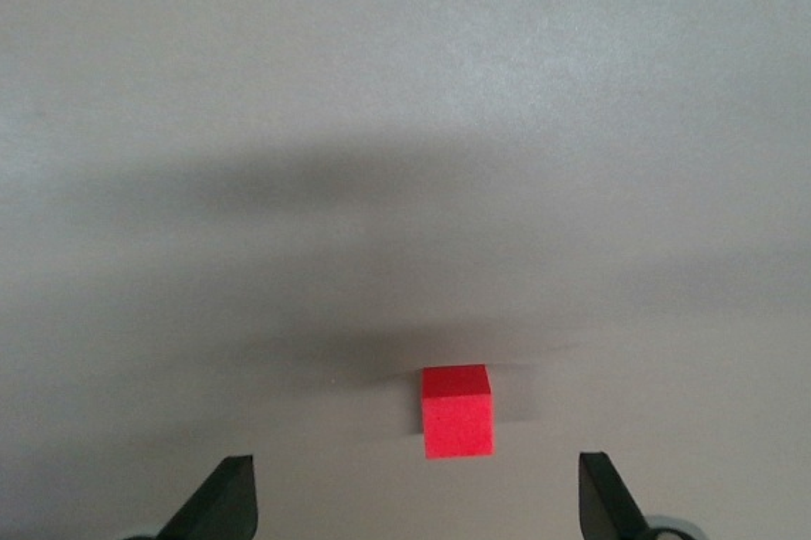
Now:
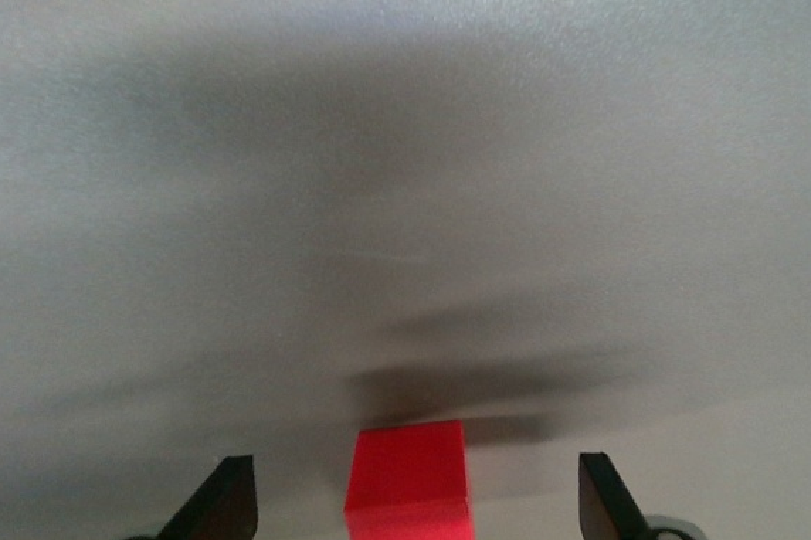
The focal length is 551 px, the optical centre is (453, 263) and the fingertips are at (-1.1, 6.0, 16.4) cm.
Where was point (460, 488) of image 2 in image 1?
[486, 391]
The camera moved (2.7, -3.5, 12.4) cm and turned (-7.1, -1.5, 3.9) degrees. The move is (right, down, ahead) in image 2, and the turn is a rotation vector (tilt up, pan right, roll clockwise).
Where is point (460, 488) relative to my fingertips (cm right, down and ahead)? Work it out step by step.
In image 1: (486, 391)
Lens distortion: small
Without the rotation = (486, 391) rotated by (7.1, 1.5, -3.9) degrees = (506, 318)
Shift in y = 318 − 488 = -170 px
Pixels from centre = 318 − 263 = 55 px
Depth = (focal length × move down − pixels from centre × move ahead) / shift = (551 × (-3.5) − 55 × 12.4) / (-170) = (-1928.5 − 682) / (-170) = -2610.5 / (-170) = 15.4 cm
Right of the camera = (x − centre x) × depth / focal length = (460 − 453) × 15.4 / 551 = 0.2 cm
Down from the camera = (y − centre y) × depth / focal length = (488 − 263) × 15.4 / 551 = 6.3 cm
From the fingertips = (right, down, depth) − fingertips = (0.2, 6.3, 15.4) − (-1.1, 6.0, 16.4) = (1.3, 0.3, -1.0) cm
If I closed now, would that point be between the fingertips? yes
